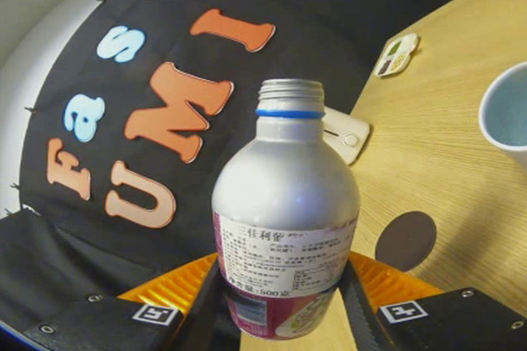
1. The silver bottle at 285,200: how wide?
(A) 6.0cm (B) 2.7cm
(A)
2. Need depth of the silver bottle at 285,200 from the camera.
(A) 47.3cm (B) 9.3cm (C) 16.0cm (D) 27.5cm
(B)
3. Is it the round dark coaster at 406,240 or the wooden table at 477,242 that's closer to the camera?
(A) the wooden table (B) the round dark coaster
(A)
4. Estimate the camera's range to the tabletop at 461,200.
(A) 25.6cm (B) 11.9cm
(A)
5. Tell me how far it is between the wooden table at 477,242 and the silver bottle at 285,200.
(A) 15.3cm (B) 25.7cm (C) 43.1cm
(B)
